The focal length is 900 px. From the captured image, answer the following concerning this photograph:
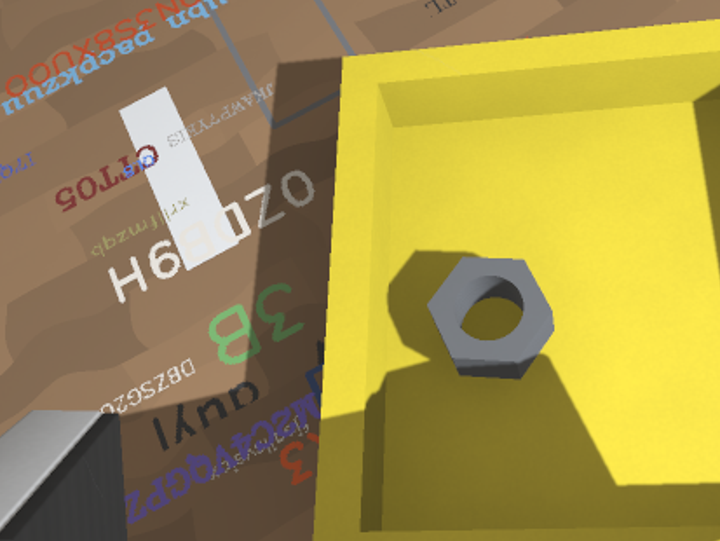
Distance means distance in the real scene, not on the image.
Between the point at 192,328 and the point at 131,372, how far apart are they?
14 mm

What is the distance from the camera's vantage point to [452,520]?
0.508 feet

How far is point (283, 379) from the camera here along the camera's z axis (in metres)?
0.176

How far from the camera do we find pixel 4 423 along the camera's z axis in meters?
0.186

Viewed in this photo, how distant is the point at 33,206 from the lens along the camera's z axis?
0.207 metres

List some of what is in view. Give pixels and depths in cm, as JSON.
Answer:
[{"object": "tray", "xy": [651, 287], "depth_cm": 16.3}, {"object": "nut", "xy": [482, 287], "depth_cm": 16.5}]

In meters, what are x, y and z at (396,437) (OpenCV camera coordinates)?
(0.007, 0.030, 0.163)

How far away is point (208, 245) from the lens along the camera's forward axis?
0.193 m

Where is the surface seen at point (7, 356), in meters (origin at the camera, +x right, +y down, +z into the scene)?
(-0.072, 0.018, 0.192)

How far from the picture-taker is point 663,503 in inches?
5.82

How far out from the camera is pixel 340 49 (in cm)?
20.7

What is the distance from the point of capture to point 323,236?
0.614ft

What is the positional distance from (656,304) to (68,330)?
0.118 meters
